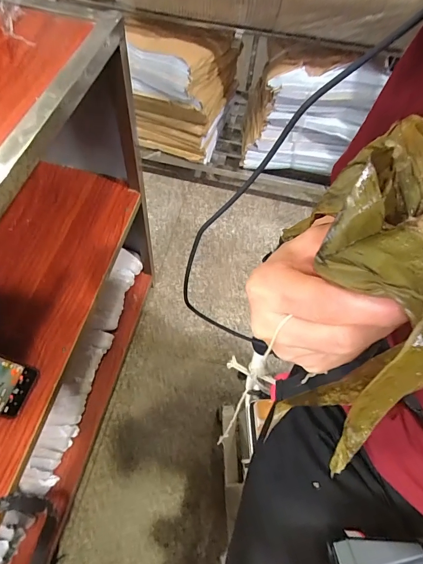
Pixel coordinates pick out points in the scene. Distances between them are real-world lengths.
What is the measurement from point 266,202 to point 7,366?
1100 millimetres

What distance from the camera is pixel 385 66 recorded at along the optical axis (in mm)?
1000

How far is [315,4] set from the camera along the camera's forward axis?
32.89 inches

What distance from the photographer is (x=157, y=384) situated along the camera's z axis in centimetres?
100.9

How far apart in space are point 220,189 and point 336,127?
1.527ft

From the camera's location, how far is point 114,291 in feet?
3.103

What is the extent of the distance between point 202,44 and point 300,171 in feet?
1.714

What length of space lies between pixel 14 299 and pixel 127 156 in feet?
1.094

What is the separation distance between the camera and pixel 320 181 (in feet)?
4.321

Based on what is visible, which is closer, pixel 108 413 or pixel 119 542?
pixel 119 542

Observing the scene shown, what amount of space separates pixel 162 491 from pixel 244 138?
1118mm

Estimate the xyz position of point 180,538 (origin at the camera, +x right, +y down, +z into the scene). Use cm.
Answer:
(-7.0, 59.0, 81.4)

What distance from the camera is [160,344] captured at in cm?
106.3

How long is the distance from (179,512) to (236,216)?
92.1 cm

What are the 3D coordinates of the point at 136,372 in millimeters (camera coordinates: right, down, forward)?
(-211, 256, 999)

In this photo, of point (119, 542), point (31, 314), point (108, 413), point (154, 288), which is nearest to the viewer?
point (31, 314)

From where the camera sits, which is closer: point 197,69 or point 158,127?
point 197,69

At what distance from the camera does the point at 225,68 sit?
109.4cm

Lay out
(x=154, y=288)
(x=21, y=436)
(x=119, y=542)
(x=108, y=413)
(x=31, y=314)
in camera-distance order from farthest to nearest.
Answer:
(x=154, y=288)
(x=108, y=413)
(x=119, y=542)
(x=31, y=314)
(x=21, y=436)

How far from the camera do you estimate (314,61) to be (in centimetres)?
101.0

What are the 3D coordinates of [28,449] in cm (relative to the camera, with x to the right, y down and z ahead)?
(-26.4, 24.1, 51.1)

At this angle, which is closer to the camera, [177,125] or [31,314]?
[31,314]

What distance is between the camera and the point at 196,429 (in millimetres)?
926
